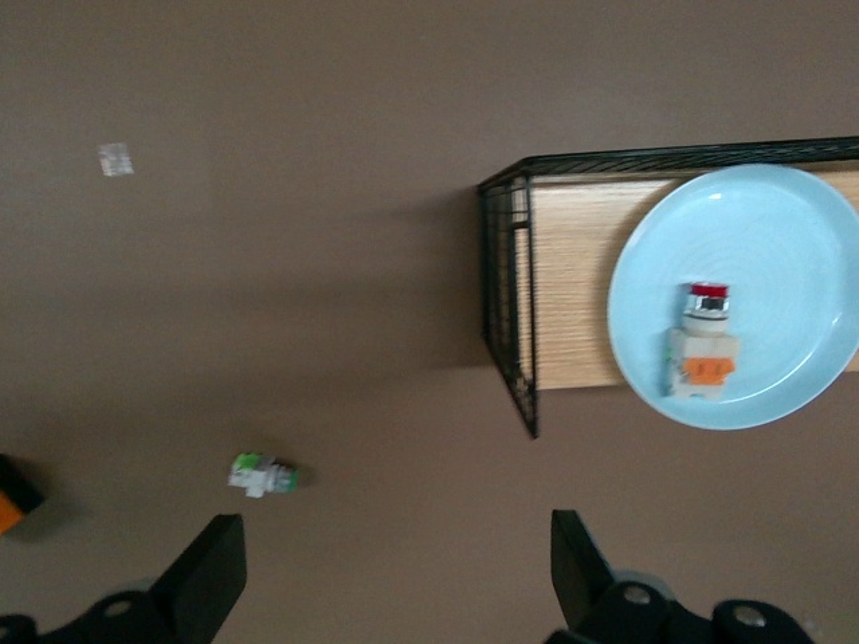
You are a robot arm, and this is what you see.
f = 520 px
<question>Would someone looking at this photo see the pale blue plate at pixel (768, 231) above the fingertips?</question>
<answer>Yep.</answer>
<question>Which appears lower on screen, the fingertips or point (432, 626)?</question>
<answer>Point (432, 626) is lower in the camera image.</answer>
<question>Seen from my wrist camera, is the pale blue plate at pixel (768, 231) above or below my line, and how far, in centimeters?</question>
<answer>Move 11.2 centimetres up.</answer>
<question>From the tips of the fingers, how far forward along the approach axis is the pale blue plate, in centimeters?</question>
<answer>I'd say 20.4 centimetres.</answer>
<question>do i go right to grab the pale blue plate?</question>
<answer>Yep</answer>
